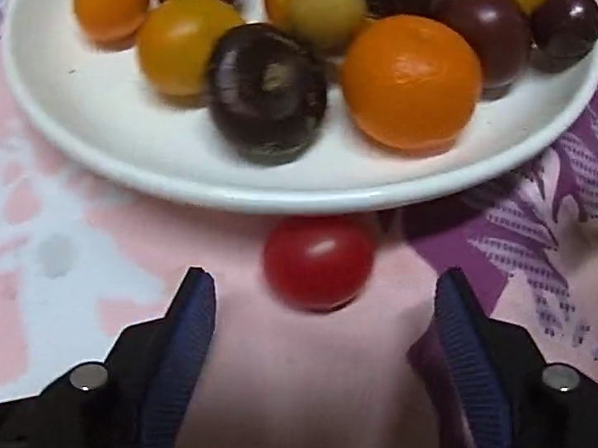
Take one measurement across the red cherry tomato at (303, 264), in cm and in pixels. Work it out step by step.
True span ~ 3.0 cm
Endpoints: (262, 264), (374, 264)
Apparent span = 374 - 262 = 112 px
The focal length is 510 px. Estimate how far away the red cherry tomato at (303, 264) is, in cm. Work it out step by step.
Distance from the camera = focal length * true span / apparent span = 510 * 3.0 / 112 = 13.7 cm
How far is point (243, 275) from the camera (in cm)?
14.7
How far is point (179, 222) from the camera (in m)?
0.156
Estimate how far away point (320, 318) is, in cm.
14.0
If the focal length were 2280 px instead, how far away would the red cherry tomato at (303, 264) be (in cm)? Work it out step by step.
Distance from the camera = focal length * true span / apparent span = 2280 * 3.0 / 112 = 61.1 cm
